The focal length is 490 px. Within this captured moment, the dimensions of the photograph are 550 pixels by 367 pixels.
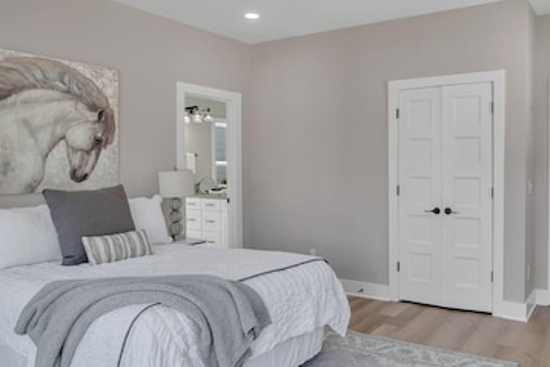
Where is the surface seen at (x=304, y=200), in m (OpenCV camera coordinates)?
(0.34, 0.18, 5.21)

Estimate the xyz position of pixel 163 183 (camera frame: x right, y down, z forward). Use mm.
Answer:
(-930, 2, 4449)

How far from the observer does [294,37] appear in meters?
5.25

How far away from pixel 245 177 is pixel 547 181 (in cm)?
315

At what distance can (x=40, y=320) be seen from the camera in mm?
2515

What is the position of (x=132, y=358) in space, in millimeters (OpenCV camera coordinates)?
(-571, 726, 2144)

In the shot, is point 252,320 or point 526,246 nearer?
point 252,320

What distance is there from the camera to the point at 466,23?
409 cm

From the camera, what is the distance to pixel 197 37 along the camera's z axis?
504cm

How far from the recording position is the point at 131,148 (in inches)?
177

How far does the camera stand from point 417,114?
4.38 metres

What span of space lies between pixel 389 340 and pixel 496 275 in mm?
1202

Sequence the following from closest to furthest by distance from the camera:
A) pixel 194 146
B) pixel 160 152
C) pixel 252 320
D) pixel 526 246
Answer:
pixel 252 320
pixel 526 246
pixel 160 152
pixel 194 146

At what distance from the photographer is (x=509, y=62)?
387 cm

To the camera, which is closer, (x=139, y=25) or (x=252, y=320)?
(x=252, y=320)

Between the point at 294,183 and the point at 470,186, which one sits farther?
the point at 294,183

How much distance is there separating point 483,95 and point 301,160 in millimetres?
1985

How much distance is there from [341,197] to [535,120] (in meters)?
1.98

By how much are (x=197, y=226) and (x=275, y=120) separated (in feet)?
6.27

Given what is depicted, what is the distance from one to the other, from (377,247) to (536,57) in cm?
232

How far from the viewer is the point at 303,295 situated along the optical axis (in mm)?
2964

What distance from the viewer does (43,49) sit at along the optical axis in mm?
3930

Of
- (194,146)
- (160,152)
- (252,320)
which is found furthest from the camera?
(194,146)
